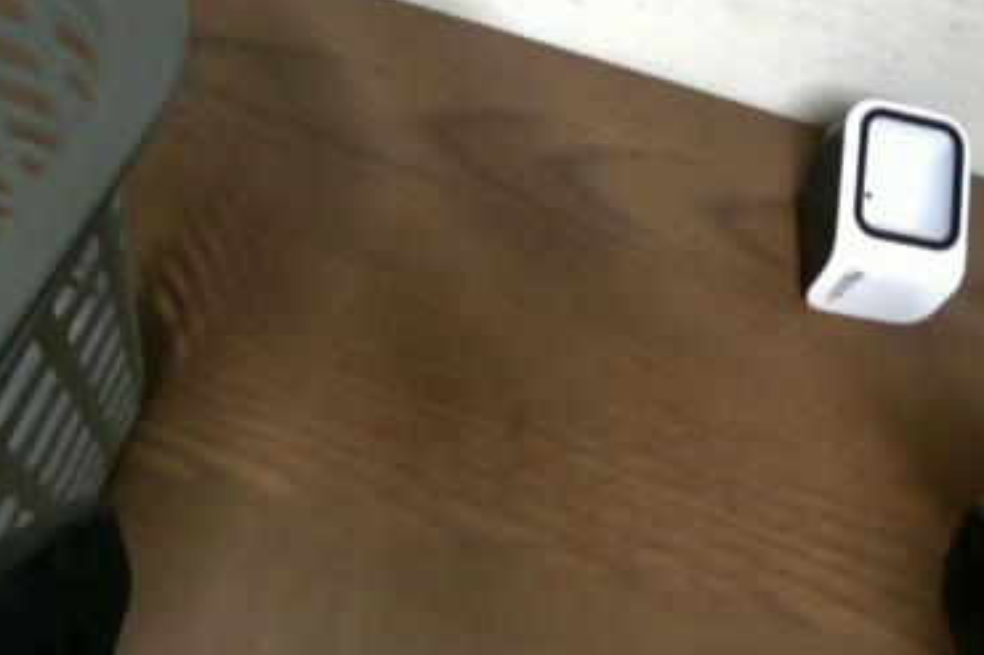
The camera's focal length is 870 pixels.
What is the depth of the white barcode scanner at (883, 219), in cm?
55.9
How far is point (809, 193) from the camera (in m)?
0.60
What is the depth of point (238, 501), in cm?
44.1
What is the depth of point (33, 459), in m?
0.32
